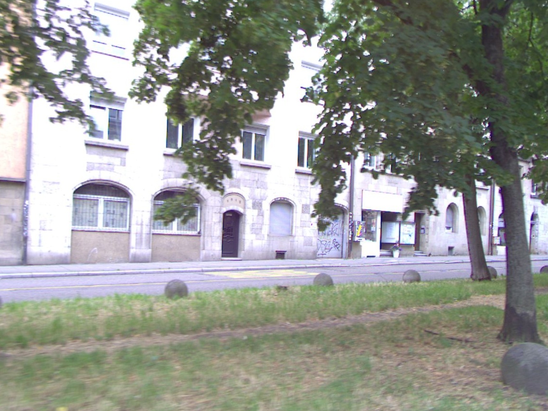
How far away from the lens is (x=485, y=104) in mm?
6371

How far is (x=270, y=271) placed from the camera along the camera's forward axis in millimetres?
16284

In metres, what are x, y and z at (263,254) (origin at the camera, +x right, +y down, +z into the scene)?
(-0.51, 2.22, 22.12)

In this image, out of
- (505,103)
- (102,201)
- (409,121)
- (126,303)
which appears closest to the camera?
(409,121)

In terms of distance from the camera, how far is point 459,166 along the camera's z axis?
20.4 feet

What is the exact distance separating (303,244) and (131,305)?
54.0 ft

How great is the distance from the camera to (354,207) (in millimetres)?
25855

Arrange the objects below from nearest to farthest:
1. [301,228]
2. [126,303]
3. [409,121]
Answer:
1. [409,121]
2. [126,303]
3. [301,228]

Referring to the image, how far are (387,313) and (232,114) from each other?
3.94 m

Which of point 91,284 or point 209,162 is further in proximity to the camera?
point 91,284

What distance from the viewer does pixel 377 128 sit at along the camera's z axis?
583cm

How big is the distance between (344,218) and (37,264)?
1573 centimetres

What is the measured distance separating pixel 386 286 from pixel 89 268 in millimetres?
9351

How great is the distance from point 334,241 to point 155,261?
1105cm

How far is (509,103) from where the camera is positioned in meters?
6.97

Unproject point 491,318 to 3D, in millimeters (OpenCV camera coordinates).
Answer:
(3205, 1627, 7315)

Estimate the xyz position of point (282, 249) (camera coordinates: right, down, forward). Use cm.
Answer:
(36, 206, 2296)

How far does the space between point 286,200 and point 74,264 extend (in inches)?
438

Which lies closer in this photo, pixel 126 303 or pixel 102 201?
pixel 126 303

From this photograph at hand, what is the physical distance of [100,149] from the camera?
688 inches

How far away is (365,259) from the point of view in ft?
75.4

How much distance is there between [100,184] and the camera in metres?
18.0

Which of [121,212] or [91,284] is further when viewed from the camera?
[121,212]
